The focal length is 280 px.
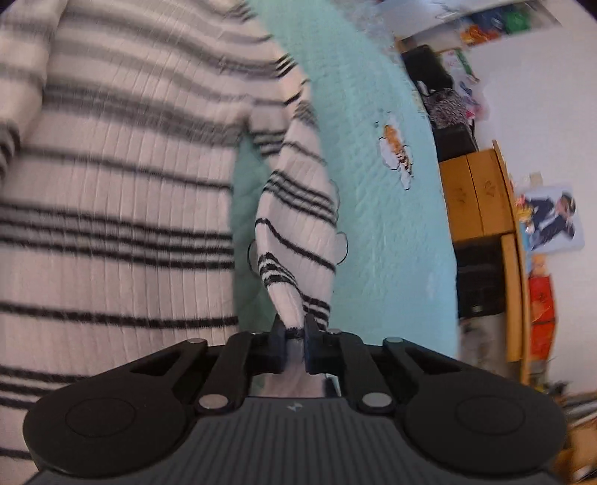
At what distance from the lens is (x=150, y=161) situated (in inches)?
5.66

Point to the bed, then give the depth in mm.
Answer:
(373, 168), 370 mm

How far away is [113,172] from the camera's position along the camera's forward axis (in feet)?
0.411

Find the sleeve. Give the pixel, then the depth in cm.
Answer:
(299, 231), 18.9 cm

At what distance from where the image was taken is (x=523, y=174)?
1.172 m

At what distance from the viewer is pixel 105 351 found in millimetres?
113

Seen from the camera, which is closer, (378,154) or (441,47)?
(378,154)

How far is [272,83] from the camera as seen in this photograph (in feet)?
0.766

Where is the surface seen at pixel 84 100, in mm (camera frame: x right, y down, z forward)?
(-126, -90, 109)

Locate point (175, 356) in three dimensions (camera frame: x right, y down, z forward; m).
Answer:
(-0.042, 0.036, 0.085)

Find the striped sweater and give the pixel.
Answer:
(112, 179)

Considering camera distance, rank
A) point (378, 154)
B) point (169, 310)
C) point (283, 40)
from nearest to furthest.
point (169, 310) < point (283, 40) < point (378, 154)

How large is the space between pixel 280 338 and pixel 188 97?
0.177 meters

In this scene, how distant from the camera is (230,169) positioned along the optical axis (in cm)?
18.7

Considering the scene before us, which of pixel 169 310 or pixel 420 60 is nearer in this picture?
pixel 169 310

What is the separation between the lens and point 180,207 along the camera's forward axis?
0.513 feet

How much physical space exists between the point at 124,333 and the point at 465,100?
1.925 m

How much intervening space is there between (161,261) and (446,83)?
1.768 metres

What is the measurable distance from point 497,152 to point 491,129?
64.6cm

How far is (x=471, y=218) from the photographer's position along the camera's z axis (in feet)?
3.368
